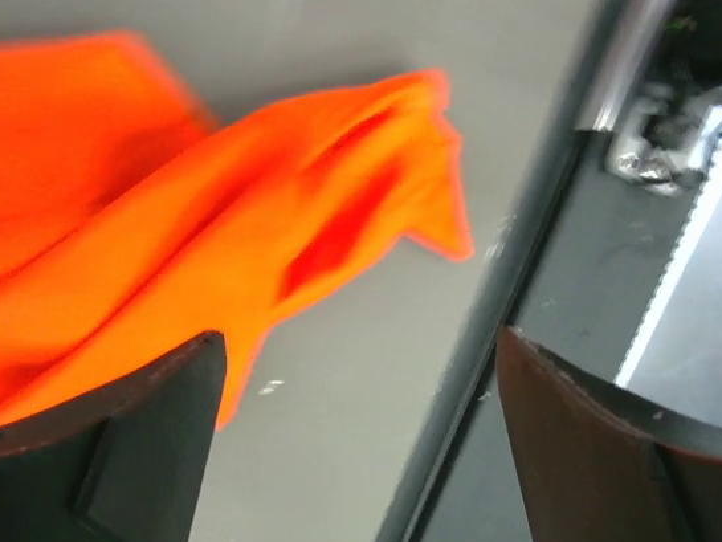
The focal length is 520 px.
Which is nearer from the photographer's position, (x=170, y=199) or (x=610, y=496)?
(x=610, y=496)

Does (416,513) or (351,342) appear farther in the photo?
(416,513)

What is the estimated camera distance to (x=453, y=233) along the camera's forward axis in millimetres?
329

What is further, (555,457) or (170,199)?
(170,199)

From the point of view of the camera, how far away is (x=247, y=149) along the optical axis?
243mm

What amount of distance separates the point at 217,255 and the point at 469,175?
0.562 ft

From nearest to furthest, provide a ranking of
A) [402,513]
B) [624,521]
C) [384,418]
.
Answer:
1. [624,521]
2. [384,418]
3. [402,513]

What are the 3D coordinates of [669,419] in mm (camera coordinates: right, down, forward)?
(52, 25, 86)

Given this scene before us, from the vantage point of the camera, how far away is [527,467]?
0.120 metres

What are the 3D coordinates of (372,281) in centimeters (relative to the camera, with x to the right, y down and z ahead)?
(0.7, 0.7, 32.8)

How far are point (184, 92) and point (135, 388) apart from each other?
0.667 feet

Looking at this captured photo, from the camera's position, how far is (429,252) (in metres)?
0.336

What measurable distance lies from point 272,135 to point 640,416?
20.5cm

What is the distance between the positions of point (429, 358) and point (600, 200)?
0.164 m

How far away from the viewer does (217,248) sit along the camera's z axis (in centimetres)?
23.9

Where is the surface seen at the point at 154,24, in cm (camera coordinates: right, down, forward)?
(-10.0, -11.9, 24.7)

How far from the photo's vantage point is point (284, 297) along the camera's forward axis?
0.270 metres

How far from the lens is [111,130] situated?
23.4cm

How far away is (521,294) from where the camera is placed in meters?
0.375

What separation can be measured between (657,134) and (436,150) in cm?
17.4

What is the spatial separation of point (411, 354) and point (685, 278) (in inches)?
9.58

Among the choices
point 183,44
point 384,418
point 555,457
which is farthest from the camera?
point 384,418

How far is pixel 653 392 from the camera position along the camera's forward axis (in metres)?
0.447
